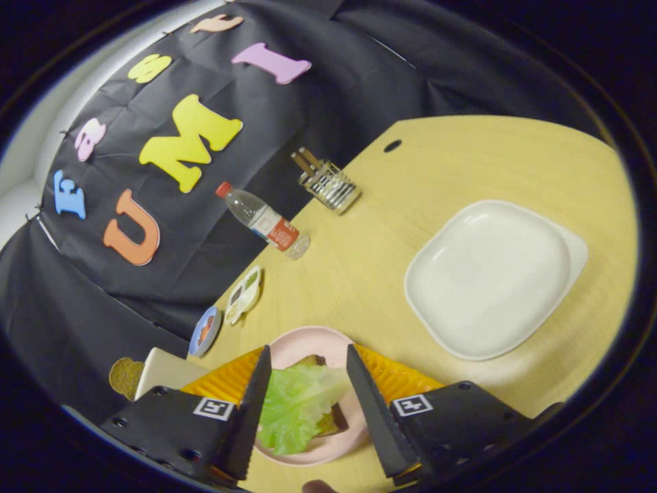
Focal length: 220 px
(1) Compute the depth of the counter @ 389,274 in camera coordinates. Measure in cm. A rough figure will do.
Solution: 25 cm.
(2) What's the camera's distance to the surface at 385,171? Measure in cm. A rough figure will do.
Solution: 46 cm.
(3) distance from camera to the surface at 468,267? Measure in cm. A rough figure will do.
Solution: 17 cm.
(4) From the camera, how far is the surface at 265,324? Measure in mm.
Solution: 376 mm.
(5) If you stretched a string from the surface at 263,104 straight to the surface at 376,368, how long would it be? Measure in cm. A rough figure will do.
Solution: 84 cm.
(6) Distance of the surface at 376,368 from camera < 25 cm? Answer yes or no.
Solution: Yes.
